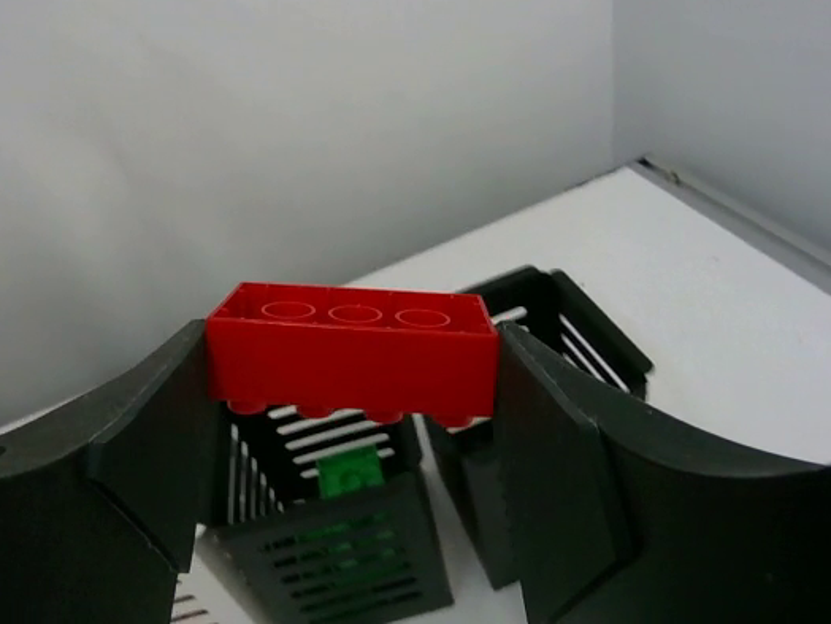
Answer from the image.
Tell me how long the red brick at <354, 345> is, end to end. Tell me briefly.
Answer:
6.2 cm.
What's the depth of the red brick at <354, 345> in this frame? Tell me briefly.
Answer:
Depth: 13.2 cm.
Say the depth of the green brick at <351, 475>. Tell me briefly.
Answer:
About 30.6 cm from the camera.
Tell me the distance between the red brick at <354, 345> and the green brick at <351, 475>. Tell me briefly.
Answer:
Estimated: 19.6 cm.
